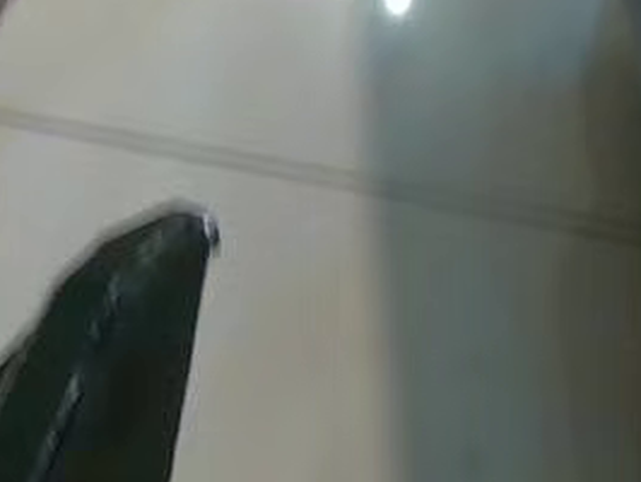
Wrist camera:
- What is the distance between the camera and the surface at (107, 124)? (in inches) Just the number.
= 30.1
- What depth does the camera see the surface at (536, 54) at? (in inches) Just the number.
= 29.7
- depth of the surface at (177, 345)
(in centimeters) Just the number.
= 10.1
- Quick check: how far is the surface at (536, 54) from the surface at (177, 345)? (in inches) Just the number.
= 27.4
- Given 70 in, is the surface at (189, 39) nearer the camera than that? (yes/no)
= Yes.
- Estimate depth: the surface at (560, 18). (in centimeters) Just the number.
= 75.9
